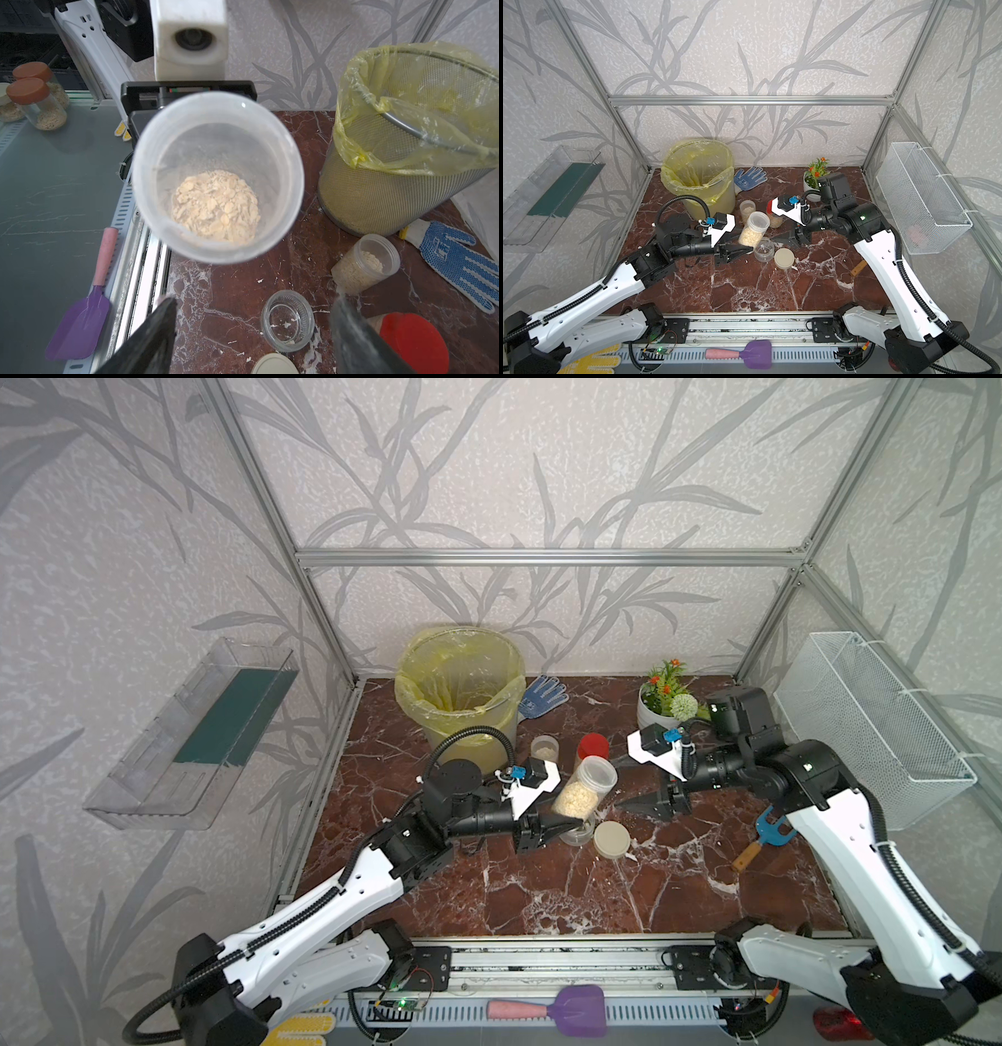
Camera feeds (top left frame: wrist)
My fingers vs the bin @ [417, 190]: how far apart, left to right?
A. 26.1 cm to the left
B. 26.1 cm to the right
B
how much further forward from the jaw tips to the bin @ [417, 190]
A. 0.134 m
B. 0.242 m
B
